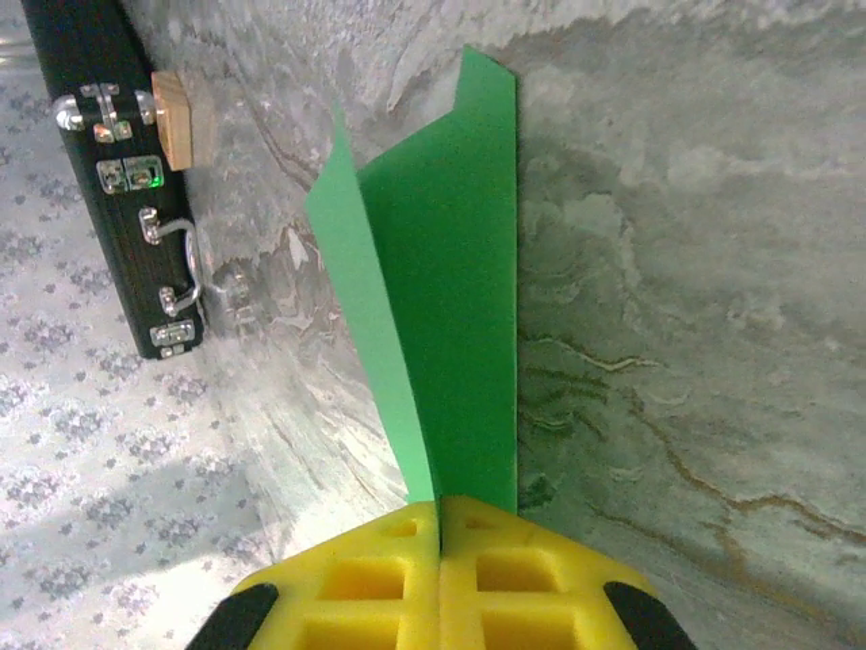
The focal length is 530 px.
Reaching the green sheet at column 416, row 229 means the fingers travel 0.5 centimetres to the left, 4.3 centimetres up and 4.0 centimetres forward.
In the left-right direction, the black case at column 95, row 67 is displaced from the claw by 23.6 centimetres to the left.
Along the gripper's pointing direction, the black case at column 95, row 67 lies ahead of the fingertips by 33.8 centimetres.
In the wrist camera image, the vertical offset of the black case at column 95, row 67 from the gripper's pointing line is 7.9 centimetres up.
